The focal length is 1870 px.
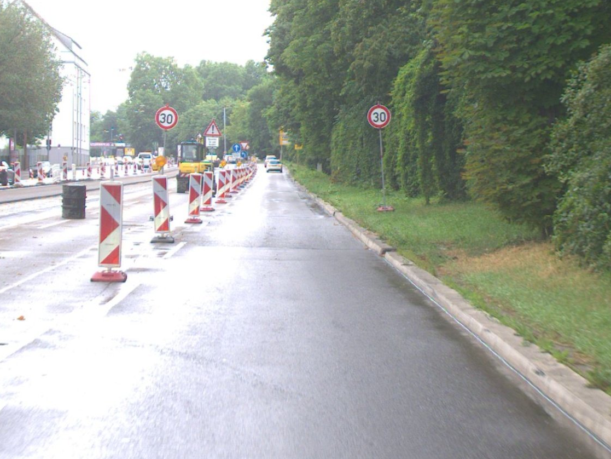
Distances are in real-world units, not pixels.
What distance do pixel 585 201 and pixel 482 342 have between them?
28.6 feet

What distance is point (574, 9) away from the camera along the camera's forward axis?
82.1 feet

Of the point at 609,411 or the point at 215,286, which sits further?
the point at 215,286

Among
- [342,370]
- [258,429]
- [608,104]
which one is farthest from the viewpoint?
[608,104]

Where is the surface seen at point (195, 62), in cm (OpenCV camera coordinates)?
(-286, -430, 4844)

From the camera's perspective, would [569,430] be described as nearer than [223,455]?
No

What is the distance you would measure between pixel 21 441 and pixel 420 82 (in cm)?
5533

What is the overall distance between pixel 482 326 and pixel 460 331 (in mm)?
1090

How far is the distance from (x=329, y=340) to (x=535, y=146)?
34.8ft

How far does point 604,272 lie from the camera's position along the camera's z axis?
19917 millimetres

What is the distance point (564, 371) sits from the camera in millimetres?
12594

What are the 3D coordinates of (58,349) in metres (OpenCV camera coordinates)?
(-1.90, 0.91, 14.37)

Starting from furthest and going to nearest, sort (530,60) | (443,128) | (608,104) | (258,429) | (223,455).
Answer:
(443,128), (530,60), (608,104), (258,429), (223,455)

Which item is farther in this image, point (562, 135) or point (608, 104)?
point (562, 135)

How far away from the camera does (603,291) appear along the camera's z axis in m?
18.7

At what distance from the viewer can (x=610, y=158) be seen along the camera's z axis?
24.1m

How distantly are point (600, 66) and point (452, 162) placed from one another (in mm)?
26826

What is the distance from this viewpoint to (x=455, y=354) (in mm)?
14650

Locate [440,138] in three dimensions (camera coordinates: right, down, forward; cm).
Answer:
(377, -251, 5238)

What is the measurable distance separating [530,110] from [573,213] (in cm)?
238

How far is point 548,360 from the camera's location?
1327cm

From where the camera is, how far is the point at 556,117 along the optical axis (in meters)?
25.8

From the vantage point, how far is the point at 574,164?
2461cm
